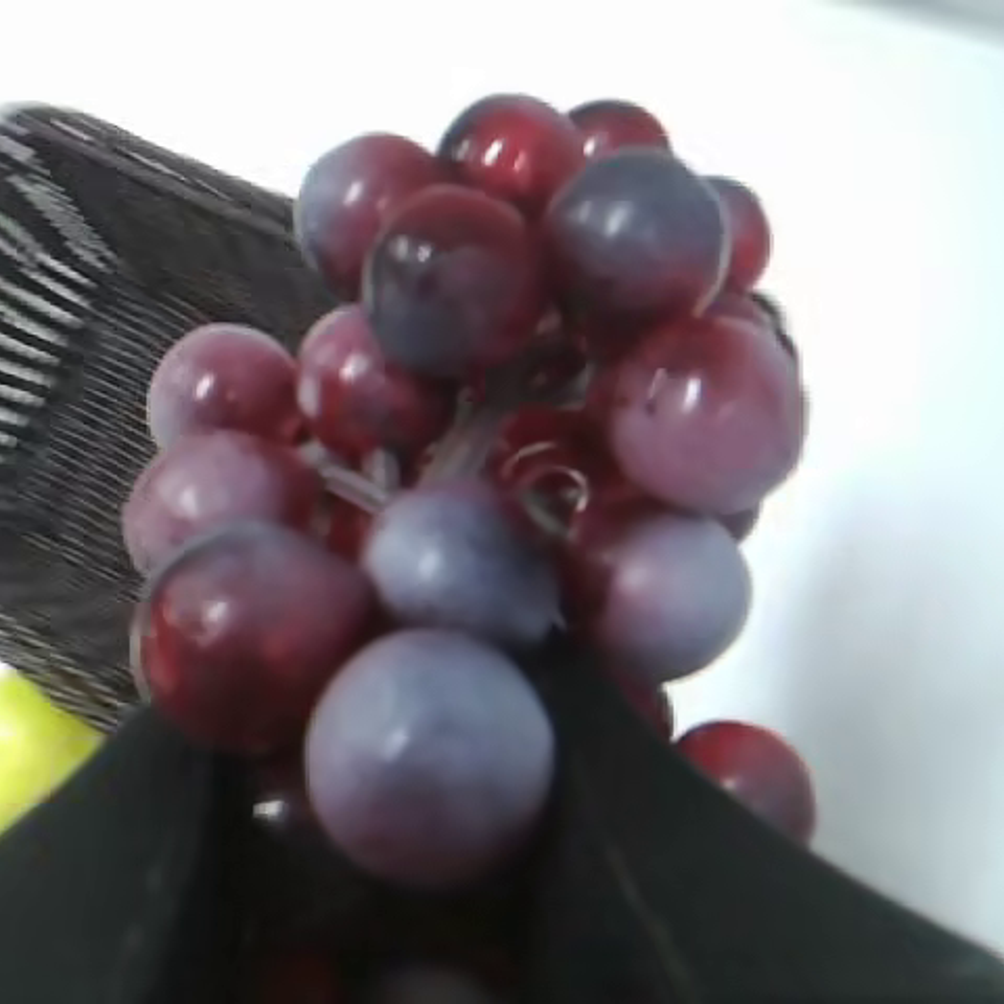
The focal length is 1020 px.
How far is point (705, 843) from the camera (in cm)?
7.1
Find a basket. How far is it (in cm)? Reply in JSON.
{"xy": [80, 245], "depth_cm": 45.5}
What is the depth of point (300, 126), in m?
0.530
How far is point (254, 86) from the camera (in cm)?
54.6
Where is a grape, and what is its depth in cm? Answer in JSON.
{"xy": [429, 741], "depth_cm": 7.6}
